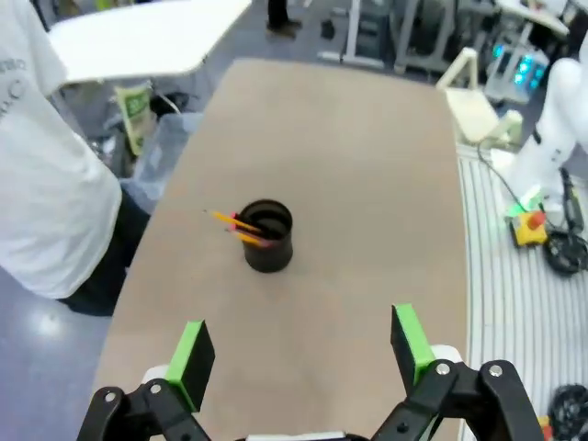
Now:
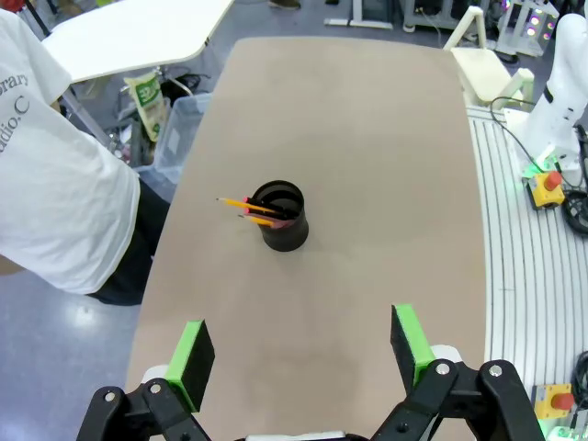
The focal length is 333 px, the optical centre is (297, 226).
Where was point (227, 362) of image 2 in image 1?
hidden
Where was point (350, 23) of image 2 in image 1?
[343, 58]
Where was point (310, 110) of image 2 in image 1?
[303, 135]
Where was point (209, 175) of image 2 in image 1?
[195, 189]
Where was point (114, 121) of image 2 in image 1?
[99, 130]
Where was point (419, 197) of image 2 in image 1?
[405, 229]
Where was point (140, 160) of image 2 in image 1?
[120, 172]
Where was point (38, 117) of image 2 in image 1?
[31, 105]
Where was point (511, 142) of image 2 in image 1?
[496, 182]
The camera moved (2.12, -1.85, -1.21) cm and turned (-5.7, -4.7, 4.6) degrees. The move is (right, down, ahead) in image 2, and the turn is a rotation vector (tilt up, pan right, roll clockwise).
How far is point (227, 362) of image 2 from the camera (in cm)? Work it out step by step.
Same point in image 1: hidden, so can't triangulate
Depth by eye ≈ 50.4 cm
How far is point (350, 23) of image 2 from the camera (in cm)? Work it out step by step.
Same point in image 1: (343, 58)
Lens distortion: too large to triangulate
Depth by eye ≈ 229.2 cm
